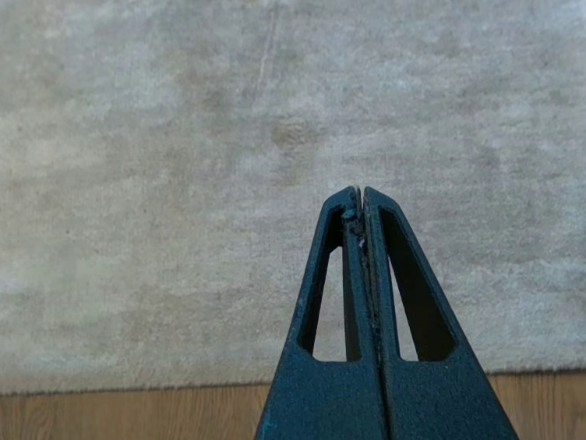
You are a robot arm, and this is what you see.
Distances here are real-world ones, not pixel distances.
Q1. Pixel <223, 289> from pixel <24, 244>, distance? Tell me briefly.
A1. Roughly 29.5 centimetres.

Q2. Pixel <226, 378> from pixel <545, 382>, distance? Tell me briefly.
A2. Roughly 40.0 centimetres.

Q3. Pixel <325, 32> from pixel <49, 115>, distance? Tell me briefly.
A3. Roughly 42.4 centimetres.

Q4. Looking at this photo, is pixel <24, 244> or pixel <545, 382> farther from where the picture was taken? Answer in a sentence.
A4. Pixel <24, 244> is more distant.

Q5. From the camera, how far is pixel <297, 61>? Tell me briefly.
A5. Approximately 72.6 centimetres.

Q6. How far does pixel <325, 32> lie from the point of view of this shot? Answer in a sentence.
A6. The camera is 73.1 centimetres from pixel <325, 32>.

Q7. Camera-to-pixel <226, 378> range? Tell me briefly.
A7. 63.8 centimetres.

